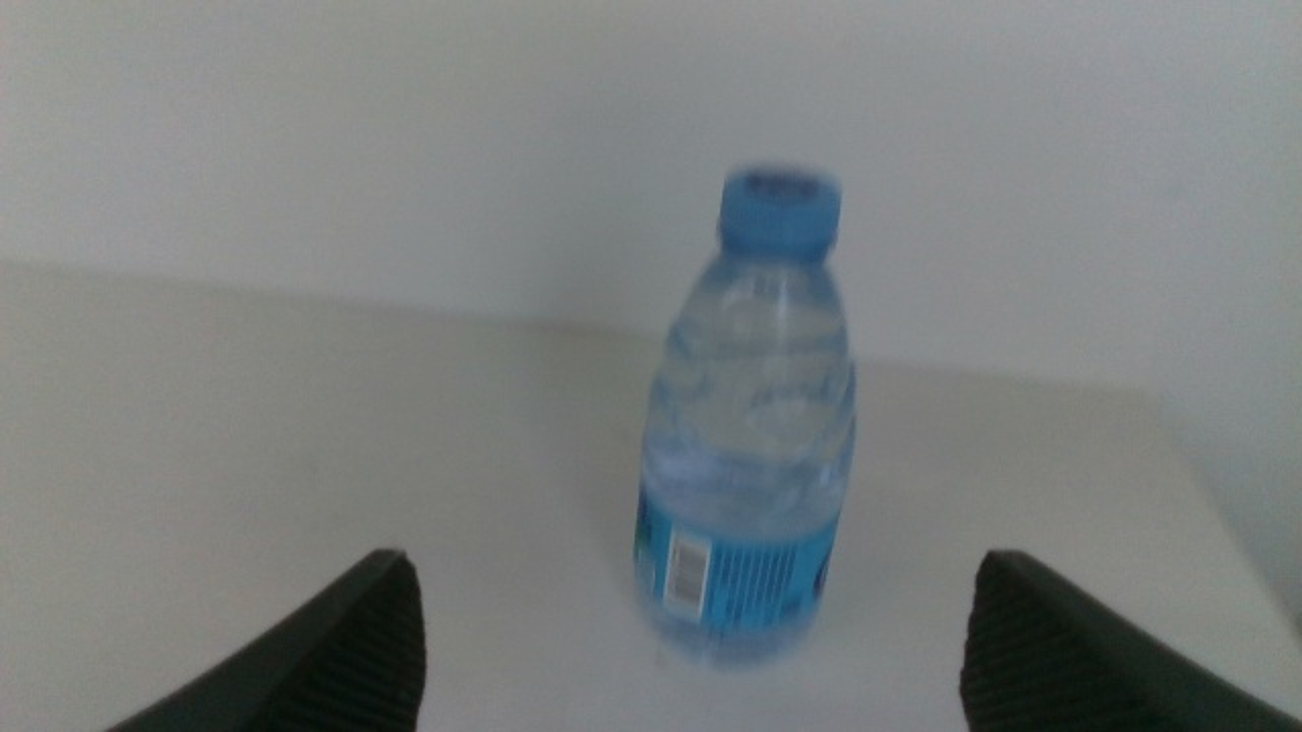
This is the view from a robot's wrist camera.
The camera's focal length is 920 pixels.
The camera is 24 centimetres above the tabletop.
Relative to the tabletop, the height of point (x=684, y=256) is 5 centimetres.
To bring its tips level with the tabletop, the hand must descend 15 centimetres.
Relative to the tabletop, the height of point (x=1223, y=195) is 11 centimetres.
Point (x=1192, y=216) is 10 centimetres above the tabletop.
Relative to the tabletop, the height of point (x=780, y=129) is 12 centimetres.
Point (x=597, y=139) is 10 centimetres above the tabletop.
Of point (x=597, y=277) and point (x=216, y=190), point (x=216, y=190) is higher.
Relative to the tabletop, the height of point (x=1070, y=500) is 0 centimetres.
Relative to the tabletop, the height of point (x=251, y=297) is 0 centimetres.
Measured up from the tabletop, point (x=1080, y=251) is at 7 centimetres.
